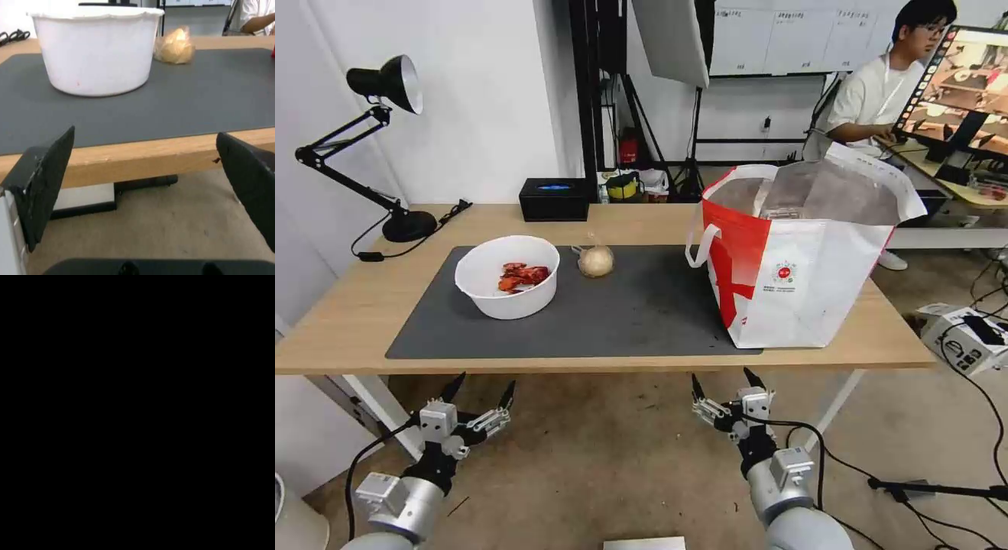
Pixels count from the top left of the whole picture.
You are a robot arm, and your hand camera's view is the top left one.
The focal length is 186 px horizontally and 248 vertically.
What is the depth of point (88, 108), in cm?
27.7
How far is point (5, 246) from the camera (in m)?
0.06
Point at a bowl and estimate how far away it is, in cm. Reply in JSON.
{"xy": [96, 50], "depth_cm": 26.4}
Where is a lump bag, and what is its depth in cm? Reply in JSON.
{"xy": [175, 47], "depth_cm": 44.3}
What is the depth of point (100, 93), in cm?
30.2
